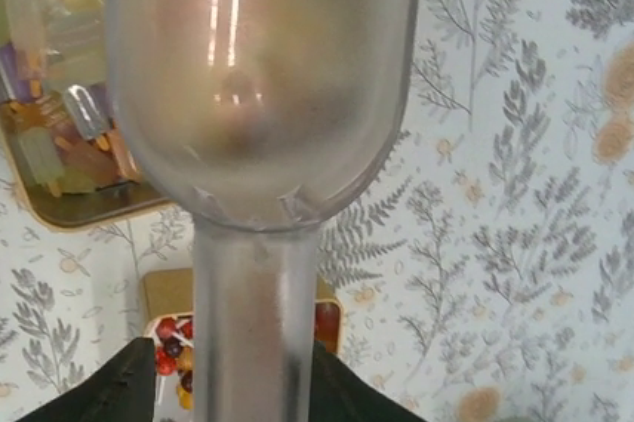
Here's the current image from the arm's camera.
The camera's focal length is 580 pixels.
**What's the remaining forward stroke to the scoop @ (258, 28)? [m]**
0.018 meters

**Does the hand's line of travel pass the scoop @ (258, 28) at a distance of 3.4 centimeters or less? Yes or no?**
no

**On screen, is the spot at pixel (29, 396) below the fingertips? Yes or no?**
yes

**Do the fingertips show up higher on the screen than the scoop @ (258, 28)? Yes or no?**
no

